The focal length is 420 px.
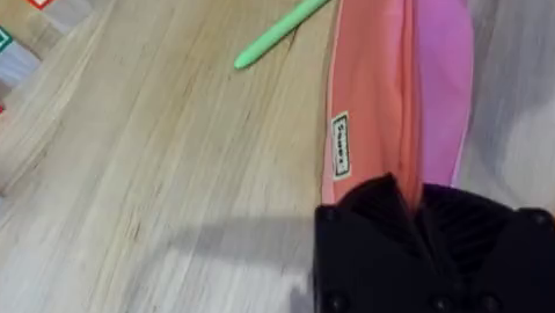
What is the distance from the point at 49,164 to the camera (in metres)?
0.30

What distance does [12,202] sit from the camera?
29.5 centimetres

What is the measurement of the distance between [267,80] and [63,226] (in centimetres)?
16.7

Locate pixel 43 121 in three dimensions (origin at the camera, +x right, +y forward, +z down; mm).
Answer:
(-164, 309, -25)

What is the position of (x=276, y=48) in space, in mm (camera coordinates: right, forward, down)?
(0, 308, -78)

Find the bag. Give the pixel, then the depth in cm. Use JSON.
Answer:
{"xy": [402, 68], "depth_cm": 19.5}

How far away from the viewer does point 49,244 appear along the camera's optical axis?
0.932 ft

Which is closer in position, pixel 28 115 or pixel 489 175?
pixel 489 175

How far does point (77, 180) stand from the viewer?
29.4cm

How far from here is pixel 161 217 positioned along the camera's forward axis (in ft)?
0.92

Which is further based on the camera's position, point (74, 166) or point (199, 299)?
point (74, 166)

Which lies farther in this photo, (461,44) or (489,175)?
(489,175)

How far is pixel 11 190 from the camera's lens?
0.974 ft

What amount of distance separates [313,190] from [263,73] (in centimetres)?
9.2

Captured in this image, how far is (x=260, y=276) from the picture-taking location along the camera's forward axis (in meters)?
0.27

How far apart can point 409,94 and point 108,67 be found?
0.23 meters

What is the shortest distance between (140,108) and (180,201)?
74 millimetres

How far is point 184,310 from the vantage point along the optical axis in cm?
26.4
